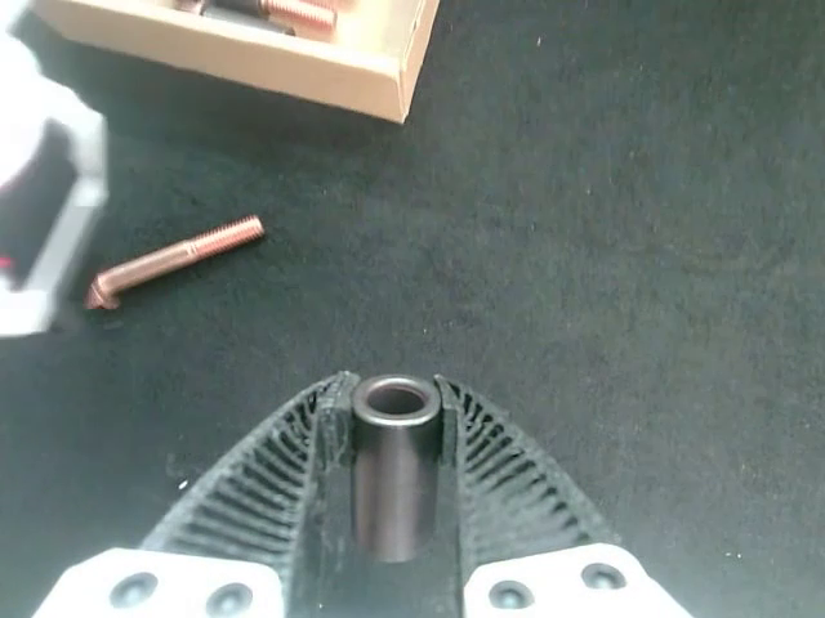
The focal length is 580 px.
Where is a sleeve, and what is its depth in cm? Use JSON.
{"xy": [393, 451], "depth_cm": 11.8}
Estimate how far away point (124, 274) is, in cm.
23.5
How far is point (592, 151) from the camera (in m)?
0.248
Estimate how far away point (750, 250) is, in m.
0.243
